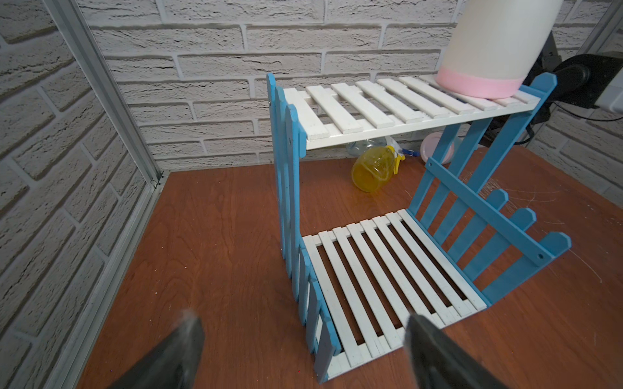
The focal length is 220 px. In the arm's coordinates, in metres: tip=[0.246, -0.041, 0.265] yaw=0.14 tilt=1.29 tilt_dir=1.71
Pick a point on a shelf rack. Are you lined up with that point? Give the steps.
Shelf rack: pixel (429, 104)
Spot straight below the gripper: below the picture
Error right in the picture ≈ 0.122 m
Error up in the picture ≈ 0.187 m
Picture right, in the arm's axes = (cos(yaw), sin(yaw)) = (cos(0.14), sin(0.14)) = (0.990, 0.140)
Picture up, in the arm's axes = (-sin(yaw), cos(yaw)) = (-0.140, 0.990)
Move = error right · picture right + error up · picture up = 0.122 · (0.990, 0.140) + 0.187 · (-0.140, 0.990) = (0.095, 0.202) m
Target = tip + move = (0.246, -0.041) + (0.095, 0.202) = (0.341, 0.161) m
Distance to move = √(0.095² + 0.202²) = 0.223 m
Lined up (within 0.02 m)? 0.223 ≥ 0.02, so no
